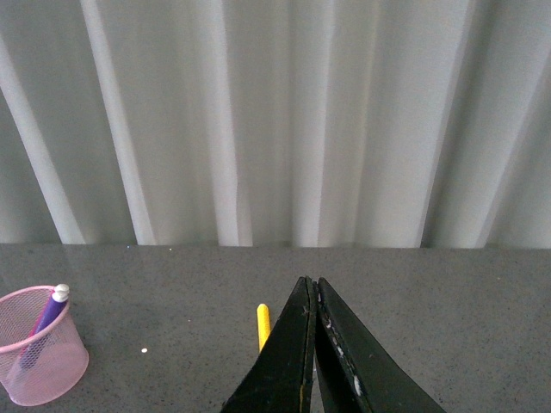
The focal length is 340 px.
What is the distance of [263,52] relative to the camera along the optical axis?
50.2 centimetres

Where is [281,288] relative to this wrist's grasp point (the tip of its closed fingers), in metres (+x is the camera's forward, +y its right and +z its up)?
(0.433, 0.002, -0.099)

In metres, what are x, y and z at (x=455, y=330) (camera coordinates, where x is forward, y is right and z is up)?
(0.456, 0.242, -0.161)

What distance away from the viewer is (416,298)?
0.511 m

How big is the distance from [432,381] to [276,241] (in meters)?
0.366

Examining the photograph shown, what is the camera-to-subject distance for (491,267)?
1.894ft

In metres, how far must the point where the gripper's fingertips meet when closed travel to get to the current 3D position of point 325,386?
0.028

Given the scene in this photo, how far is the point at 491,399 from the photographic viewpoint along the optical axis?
0.372 meters

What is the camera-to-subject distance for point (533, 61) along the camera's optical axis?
0.455 meters

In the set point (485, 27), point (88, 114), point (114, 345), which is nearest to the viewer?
point (114, 345)

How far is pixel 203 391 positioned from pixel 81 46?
0.503 meters

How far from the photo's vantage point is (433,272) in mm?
566

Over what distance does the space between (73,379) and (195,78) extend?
43.1cm

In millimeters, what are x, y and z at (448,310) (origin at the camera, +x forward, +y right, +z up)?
(489, 249, -143)

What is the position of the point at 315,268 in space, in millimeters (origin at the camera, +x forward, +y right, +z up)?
(580, 67, -97)

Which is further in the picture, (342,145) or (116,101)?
(342,145)

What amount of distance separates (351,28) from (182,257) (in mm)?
450

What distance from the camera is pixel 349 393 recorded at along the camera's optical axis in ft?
0.204

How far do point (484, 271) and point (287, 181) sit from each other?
14.35 inches

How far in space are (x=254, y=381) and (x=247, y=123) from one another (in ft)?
1.672

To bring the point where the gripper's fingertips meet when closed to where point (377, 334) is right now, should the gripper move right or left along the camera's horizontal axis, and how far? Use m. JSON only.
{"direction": "right", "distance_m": 0.127}

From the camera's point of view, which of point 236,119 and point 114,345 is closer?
point 114,345

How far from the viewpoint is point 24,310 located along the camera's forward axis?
14.91 inches

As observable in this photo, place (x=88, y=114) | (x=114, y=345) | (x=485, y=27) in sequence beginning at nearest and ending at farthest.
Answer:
1. (x=114, y=345)
2. (x=485, y=27)
3. (x=88, y=114)

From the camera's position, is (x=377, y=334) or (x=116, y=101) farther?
(x=116, y=101)

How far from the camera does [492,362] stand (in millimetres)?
413

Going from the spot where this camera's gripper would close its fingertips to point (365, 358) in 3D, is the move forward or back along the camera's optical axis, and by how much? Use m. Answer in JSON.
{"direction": "back", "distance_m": 0.034}
